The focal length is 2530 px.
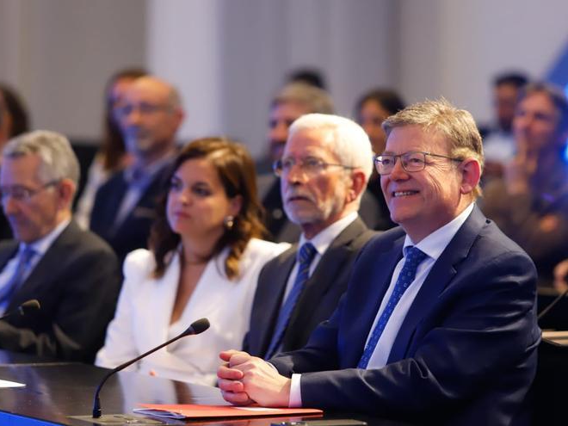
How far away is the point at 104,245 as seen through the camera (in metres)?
10.0

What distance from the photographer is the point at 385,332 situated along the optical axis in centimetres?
657

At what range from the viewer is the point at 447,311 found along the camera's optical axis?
6.27m

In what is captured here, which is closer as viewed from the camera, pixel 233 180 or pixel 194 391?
pixel 194 391

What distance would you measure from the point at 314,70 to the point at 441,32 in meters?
2.88

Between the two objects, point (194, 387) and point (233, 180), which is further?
point (233, 180)

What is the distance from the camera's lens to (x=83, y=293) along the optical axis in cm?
980

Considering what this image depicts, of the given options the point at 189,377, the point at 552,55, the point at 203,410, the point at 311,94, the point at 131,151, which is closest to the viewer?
the point at 203,410

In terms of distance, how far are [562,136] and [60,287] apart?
9.49 ft

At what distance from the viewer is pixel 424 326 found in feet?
20.6

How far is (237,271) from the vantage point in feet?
30.0

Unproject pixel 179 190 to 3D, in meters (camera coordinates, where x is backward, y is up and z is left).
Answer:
(-9.29, 0.08, 0.38)

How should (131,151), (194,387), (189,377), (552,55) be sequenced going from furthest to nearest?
(552,55) > (131,151) > (189,377) > (194,387)

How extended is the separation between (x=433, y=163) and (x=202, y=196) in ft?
9.15

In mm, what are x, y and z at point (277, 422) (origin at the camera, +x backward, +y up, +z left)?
(-5633, -467, 14)

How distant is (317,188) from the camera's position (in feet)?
27.9

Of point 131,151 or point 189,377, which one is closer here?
point 189,377

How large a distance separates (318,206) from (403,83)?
40.1 feet

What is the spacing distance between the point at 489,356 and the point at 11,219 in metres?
4.59

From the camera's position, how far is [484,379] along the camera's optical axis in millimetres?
6090

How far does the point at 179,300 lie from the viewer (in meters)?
9.33

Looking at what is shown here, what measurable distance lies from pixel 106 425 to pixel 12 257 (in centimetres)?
520

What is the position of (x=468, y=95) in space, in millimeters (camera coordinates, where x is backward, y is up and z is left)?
(-19499, 901, -1421)
